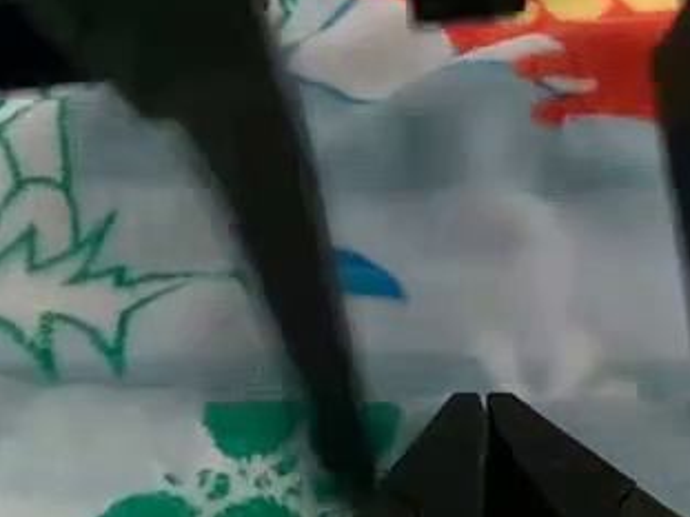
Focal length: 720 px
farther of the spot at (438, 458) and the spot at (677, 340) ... the spot at (677, 340)
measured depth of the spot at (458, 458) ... 7.8 centimetres
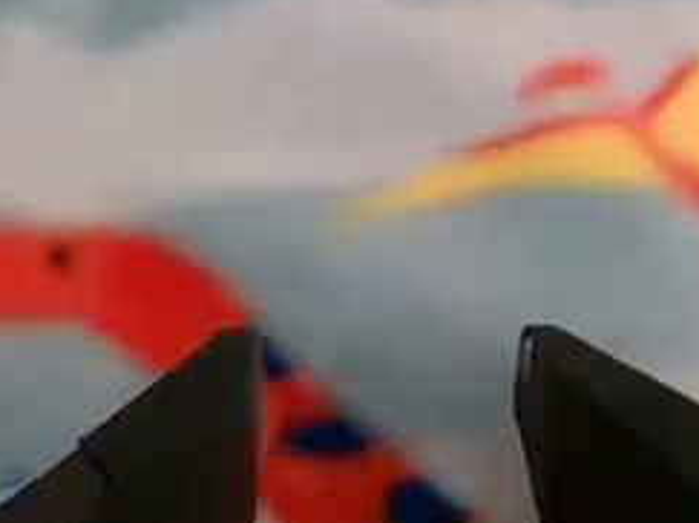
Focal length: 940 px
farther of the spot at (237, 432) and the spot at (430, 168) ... the spot at (430, 168)
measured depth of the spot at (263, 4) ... 16.6 centimetres
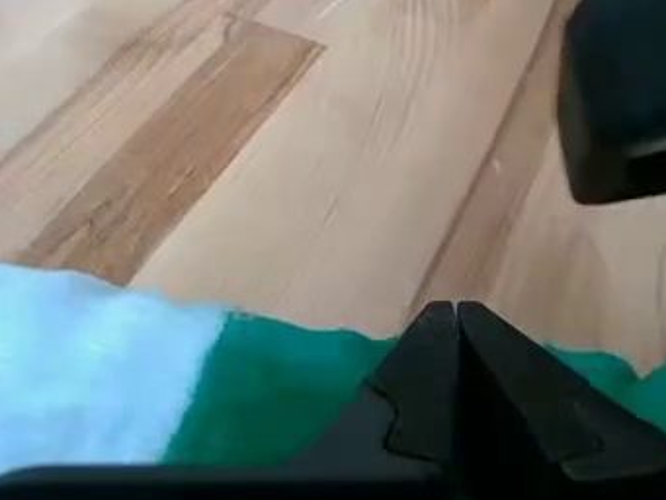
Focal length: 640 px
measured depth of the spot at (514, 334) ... 8.7 centimetres
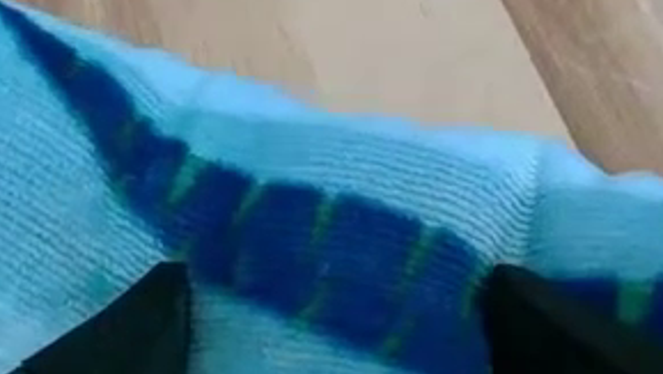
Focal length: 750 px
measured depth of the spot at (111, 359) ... 7.5 centimetres
